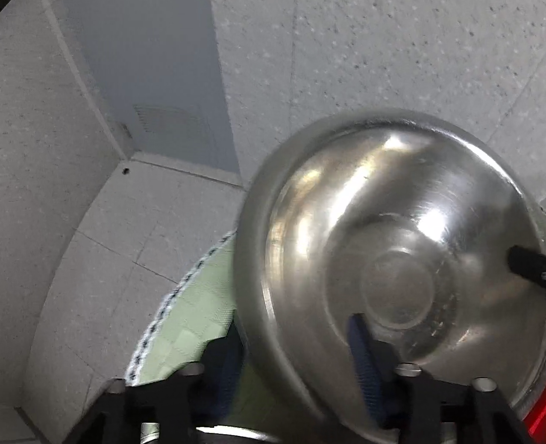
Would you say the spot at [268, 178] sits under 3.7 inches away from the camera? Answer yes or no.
No.
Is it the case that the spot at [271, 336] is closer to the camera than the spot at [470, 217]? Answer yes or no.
Yes.
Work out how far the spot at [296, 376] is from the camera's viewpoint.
3.6 inches.
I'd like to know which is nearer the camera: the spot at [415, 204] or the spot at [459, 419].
The spot at [459, 419].
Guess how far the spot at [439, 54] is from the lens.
13.8 inches.
